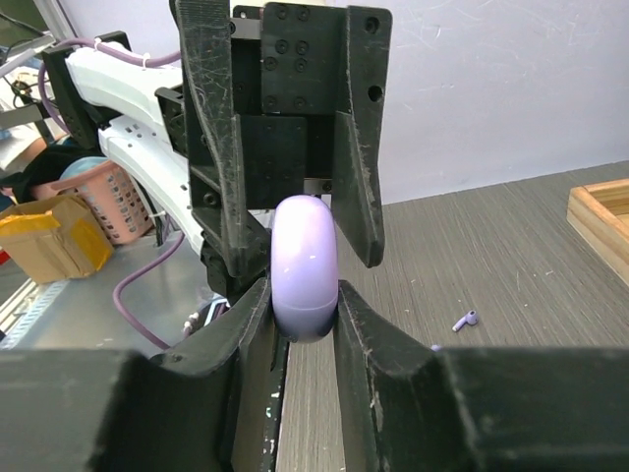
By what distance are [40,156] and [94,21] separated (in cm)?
29.4

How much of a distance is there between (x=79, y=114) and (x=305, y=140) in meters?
0.38

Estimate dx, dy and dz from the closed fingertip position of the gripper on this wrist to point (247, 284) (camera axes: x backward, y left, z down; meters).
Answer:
(-0.309, 0.071, 0.035)

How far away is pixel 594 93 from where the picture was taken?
0.64 metres

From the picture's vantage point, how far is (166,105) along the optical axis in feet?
1.07

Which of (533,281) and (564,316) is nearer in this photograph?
(564,316)

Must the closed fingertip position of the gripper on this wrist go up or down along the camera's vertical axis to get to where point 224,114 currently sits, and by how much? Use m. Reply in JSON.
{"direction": "up", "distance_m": 0.070}

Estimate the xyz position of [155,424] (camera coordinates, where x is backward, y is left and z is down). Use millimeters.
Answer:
(-46, 18, 22)

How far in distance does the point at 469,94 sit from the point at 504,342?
433 mm

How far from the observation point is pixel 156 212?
0.80 m

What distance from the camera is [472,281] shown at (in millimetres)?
499

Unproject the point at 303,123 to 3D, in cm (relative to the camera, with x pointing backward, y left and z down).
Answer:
(-19.8, 0.3, -6.0)

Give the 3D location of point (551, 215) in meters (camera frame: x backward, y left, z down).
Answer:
(-0.567, -0.359, -0.036)

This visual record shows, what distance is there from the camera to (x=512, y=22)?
1.925ft

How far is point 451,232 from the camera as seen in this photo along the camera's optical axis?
1.943 ft

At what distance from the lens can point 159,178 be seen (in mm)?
458

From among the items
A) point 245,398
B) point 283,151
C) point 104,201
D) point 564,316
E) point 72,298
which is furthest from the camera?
point 104,201

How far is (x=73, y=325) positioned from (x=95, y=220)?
9.01 inches

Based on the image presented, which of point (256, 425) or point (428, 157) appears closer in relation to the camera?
point (256, 425)

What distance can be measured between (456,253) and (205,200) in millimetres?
440

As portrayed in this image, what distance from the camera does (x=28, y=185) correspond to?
2.432ft

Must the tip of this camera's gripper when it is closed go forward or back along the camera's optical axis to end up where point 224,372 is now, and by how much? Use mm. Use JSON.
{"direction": "back", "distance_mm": 84}

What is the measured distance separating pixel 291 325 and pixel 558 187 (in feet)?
2.17

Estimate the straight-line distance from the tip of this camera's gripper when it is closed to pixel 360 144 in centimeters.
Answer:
6.5

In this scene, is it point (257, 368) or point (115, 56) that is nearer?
point (257, 368)

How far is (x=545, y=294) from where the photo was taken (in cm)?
45.1

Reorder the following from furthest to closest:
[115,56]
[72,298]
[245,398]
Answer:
[72,298]
[115,56]
[245,398]
